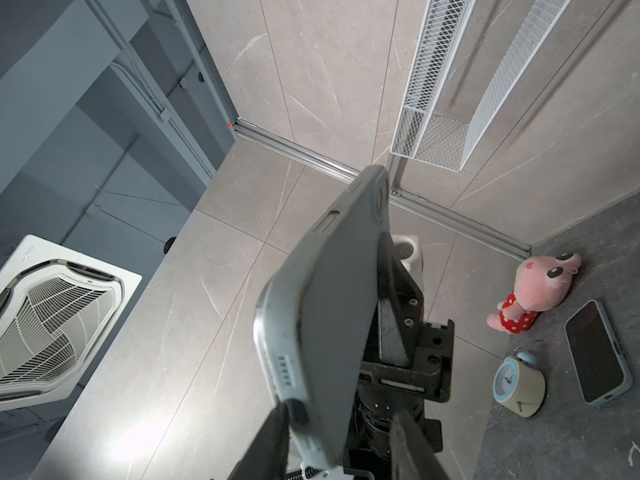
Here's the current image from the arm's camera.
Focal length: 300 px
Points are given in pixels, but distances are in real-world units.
<question>What is the direct line distance between the point at [161, 439] and the point at [306, 174]? Roughly is fine.</question>
<answer>758 millimeters</answer>
<question>which is deeper the point at [605, 266] or the phone case near [324, 283]</question>
<answer>the point at [605, 266]</answer>
<question>Depth difference? the point at [455, 194] vs. the point at [534, 347]. Roughly is fine.</question>
<answer>202 millimeters</answer>
<question>Find the depth of the point at [306, 174]. Roughly is fine.</question>
<answer>950 millimeters</answer>
<question>Out of the point at [21, 49] and the point at [161, 439], which is closer in?</question>
<answer>the point at [161, 439]</answer>
